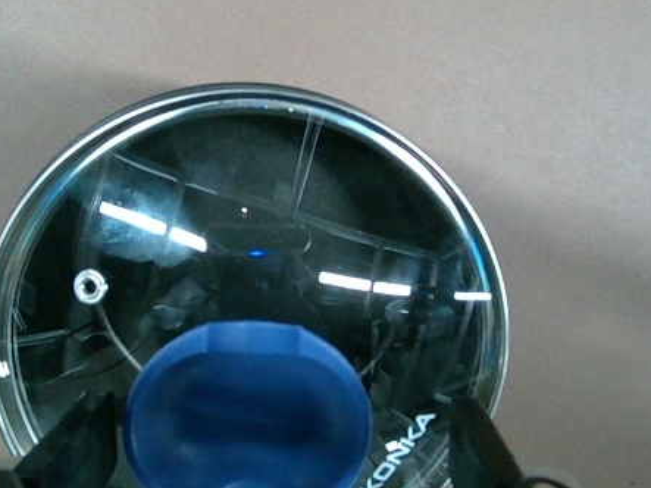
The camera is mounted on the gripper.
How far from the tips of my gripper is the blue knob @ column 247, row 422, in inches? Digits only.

0.9

